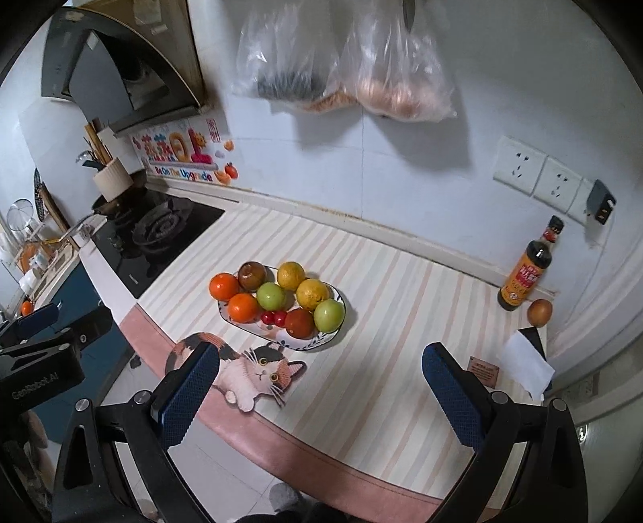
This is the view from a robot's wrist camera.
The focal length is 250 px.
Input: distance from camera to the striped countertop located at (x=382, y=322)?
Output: 47.9 centimeters
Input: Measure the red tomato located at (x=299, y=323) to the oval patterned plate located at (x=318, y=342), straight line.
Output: 5.2 centimeters
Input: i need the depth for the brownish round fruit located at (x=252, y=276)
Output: 50.3 centimeters
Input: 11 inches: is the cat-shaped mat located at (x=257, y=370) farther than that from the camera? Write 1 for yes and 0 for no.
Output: 1
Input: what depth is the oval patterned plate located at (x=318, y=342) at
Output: 44.3 centimeters
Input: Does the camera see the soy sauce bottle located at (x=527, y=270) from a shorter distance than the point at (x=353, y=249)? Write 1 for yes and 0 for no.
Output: 1
